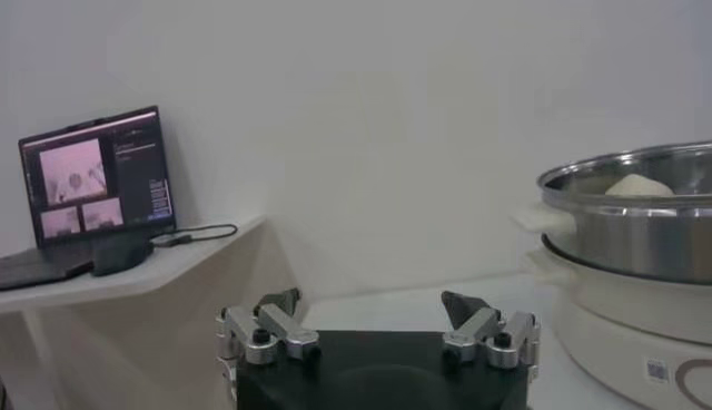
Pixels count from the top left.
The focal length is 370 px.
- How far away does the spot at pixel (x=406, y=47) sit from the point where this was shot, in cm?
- 66.6 cm or so.
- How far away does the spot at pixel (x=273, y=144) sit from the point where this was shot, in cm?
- 73.7 cm or so.
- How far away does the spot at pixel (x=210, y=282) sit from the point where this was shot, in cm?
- 81.5 cm or so.
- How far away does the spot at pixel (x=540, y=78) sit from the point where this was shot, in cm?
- 64.2 cm or so.
